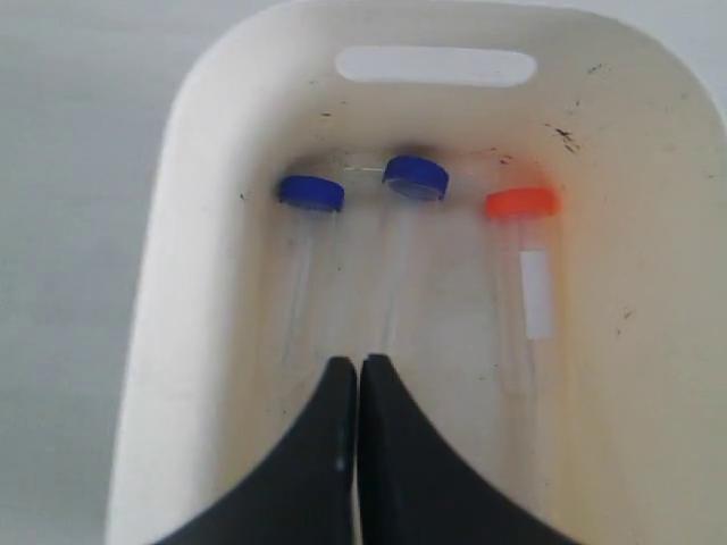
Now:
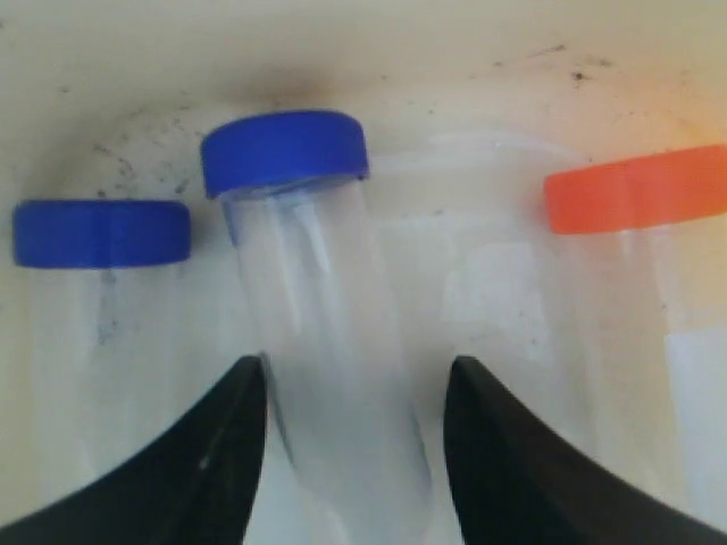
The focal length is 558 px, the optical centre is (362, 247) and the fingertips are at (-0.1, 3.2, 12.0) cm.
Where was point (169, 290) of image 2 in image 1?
[332, 224]
